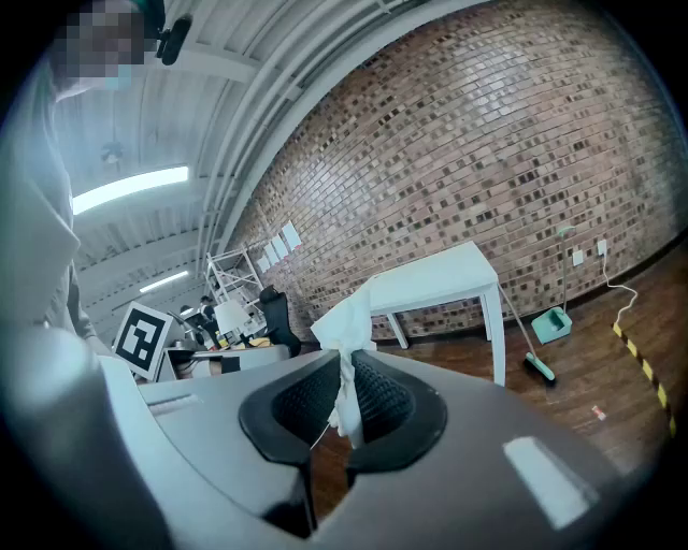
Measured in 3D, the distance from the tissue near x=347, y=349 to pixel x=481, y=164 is forty-eight inches.
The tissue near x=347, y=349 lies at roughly four inches from the camera.
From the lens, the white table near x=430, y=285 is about twenty-five inches away.
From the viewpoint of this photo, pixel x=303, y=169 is fifty-five inches away.
